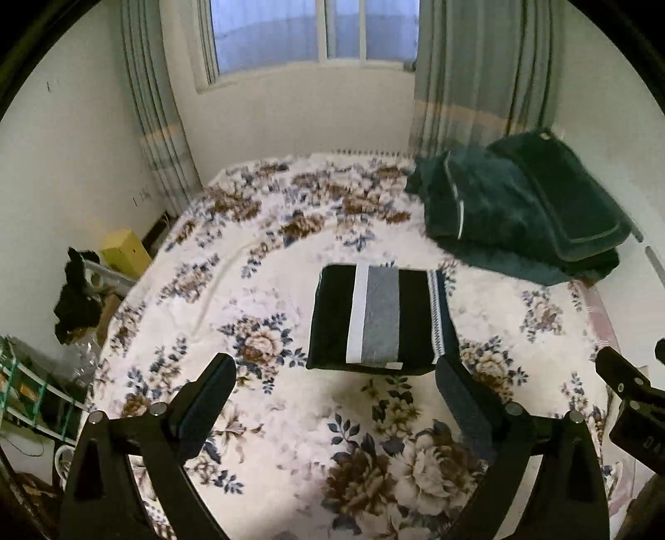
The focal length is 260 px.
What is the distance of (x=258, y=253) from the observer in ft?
2.47

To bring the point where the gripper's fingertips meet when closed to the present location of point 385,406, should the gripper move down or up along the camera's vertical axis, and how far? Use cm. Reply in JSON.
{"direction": "down", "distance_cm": 22.3}

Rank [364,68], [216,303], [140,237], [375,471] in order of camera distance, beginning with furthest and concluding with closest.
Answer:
[140,237]
[364,68]
[216,303]
[375,471]

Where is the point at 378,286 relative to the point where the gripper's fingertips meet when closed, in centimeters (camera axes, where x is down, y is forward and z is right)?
(-2.3, 38.7, 8.9)

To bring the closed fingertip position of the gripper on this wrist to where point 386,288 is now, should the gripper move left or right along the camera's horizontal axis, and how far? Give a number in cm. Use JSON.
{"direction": "right", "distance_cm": 10.6}

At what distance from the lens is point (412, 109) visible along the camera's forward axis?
3.676 ft

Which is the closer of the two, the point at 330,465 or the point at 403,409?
the point at 330,465

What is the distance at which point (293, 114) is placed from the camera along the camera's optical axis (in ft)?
4.02

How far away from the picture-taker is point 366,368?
0.48m

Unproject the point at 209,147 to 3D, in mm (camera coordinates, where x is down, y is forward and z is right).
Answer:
(-895, 1401, -843)

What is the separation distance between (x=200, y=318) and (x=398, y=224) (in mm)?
668

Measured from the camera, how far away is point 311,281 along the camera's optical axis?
2.243 ft

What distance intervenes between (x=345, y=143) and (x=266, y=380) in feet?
4.37

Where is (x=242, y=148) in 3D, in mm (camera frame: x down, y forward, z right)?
(-846, 1408, -592)

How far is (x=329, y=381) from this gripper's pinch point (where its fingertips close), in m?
0.42

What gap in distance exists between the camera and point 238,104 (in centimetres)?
118.3

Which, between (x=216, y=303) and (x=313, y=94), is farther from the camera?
(x=313, y=94)

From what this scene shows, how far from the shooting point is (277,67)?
1.06 meters

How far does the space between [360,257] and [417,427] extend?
0.48m

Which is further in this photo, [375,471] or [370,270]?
[370,270]

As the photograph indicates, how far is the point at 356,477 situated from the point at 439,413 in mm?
215

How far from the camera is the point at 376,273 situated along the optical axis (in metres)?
0.54

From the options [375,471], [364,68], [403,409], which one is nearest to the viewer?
[375,471]

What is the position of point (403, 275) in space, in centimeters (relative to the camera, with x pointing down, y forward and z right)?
(-1.0, 53.5, 14.7)

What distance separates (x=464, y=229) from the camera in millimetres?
671

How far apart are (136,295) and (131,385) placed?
0.33 metres

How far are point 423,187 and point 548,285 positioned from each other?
58.5 cm
